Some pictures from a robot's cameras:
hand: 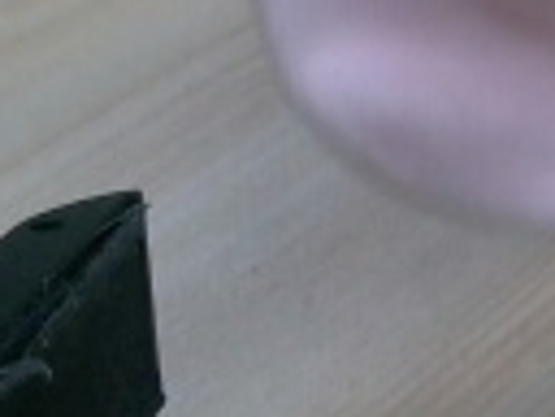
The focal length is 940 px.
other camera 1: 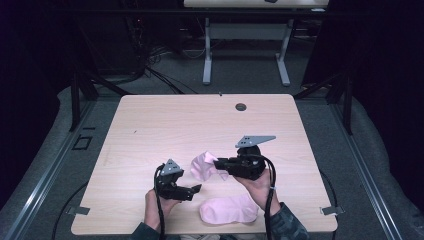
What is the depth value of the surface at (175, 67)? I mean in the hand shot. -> ~17.9 centimeters.
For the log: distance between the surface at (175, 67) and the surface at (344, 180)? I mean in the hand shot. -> ~3.9 centimeters.
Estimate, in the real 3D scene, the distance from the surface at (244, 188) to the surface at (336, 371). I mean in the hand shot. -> ~3.6 centimeters.
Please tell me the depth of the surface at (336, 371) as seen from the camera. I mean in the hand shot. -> ~14.9 centimeters.
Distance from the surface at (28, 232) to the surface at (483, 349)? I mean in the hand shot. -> ~8.4 centimeters.
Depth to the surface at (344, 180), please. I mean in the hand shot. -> ~16.7 centimeters.
